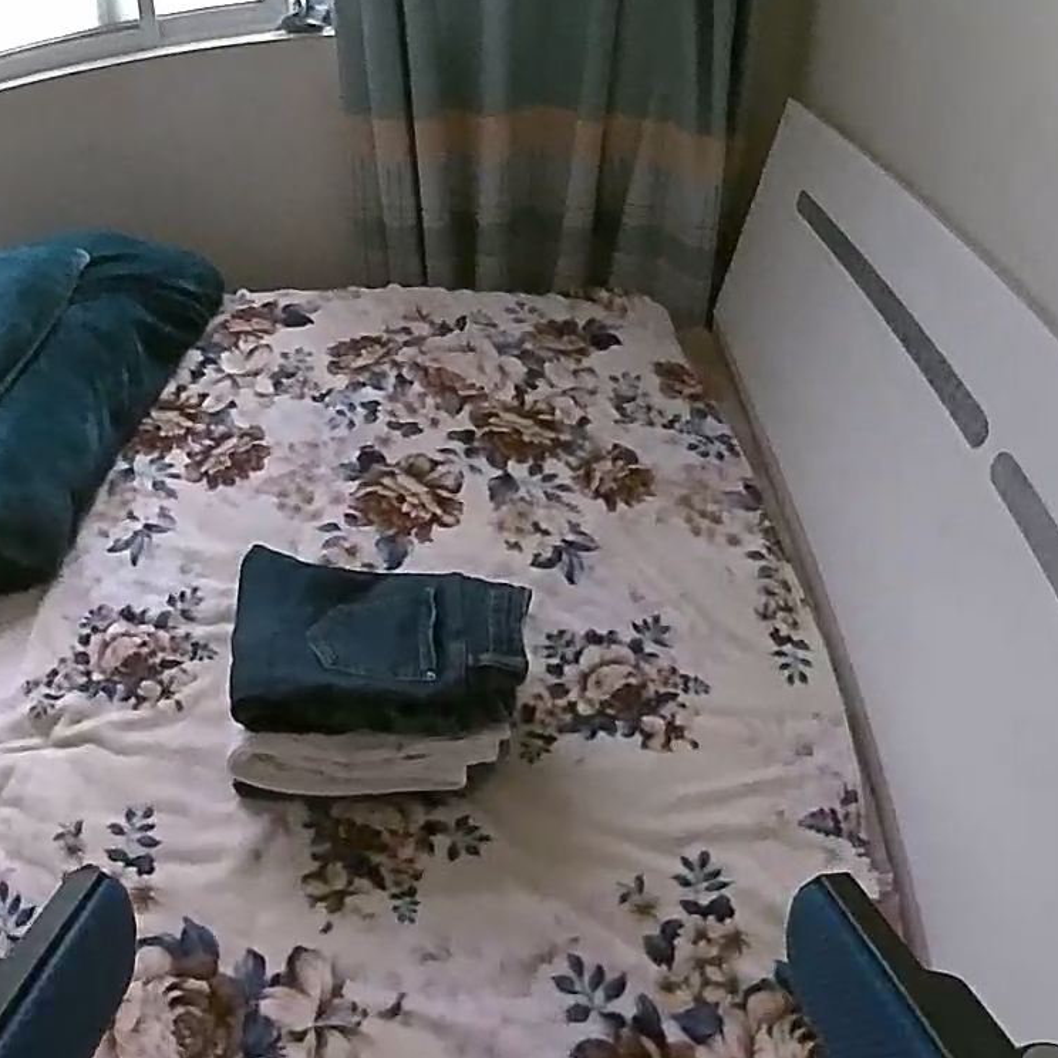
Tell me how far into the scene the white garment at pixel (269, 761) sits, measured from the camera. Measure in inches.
Approximately 32 in.
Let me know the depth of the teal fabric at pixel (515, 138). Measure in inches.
Roughly 57 in.
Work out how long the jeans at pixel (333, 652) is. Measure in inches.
Probably 11 in.
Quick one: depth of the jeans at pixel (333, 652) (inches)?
About 31 in from the camera.
